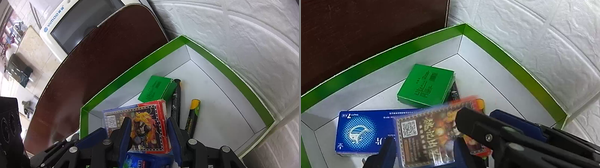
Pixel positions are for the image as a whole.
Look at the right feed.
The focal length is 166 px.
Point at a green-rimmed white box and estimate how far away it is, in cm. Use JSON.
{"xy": [377, 53], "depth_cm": 19.2}
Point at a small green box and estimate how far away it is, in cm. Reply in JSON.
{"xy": [426, 85], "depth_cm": 21.0}
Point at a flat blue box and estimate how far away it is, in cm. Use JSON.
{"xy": [364, 131], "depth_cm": 17.9}
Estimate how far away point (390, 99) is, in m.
0.225
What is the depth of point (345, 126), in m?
0.179
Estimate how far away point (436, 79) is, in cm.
21.3
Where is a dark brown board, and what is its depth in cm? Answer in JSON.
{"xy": [331, 31], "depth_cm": 13.1}
